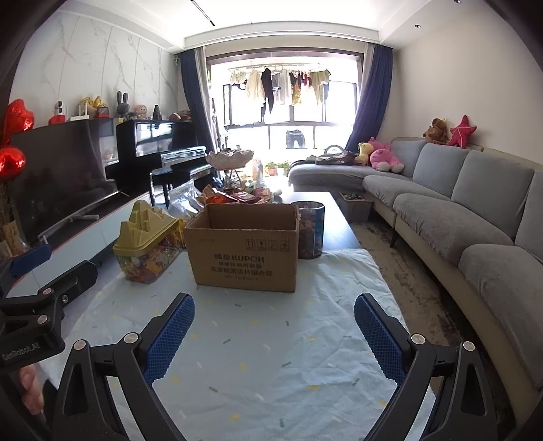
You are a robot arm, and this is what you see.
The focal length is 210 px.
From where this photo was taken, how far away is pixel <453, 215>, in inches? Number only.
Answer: 31
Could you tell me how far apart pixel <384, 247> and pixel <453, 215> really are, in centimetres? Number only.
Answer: 63
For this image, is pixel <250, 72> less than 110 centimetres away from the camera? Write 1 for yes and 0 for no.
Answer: 0
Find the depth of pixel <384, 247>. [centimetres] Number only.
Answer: 137
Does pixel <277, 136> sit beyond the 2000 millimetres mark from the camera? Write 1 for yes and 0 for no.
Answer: 1
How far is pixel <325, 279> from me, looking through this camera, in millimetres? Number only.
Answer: 472
